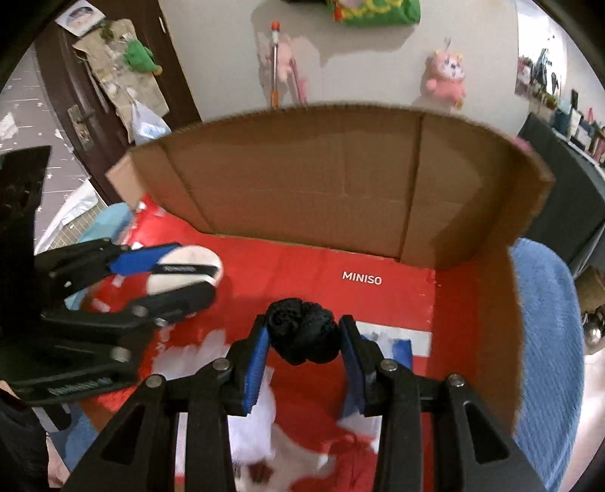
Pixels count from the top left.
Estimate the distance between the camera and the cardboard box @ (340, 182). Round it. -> 15 centimetres
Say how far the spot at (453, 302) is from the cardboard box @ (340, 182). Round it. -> 14 centimetres
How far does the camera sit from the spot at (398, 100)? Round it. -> 77 centimetres
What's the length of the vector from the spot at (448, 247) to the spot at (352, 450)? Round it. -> 17 centimetres
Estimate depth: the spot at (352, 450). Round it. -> 12 centimetres
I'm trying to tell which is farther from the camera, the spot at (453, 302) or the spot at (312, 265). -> The spot at (312, 265)
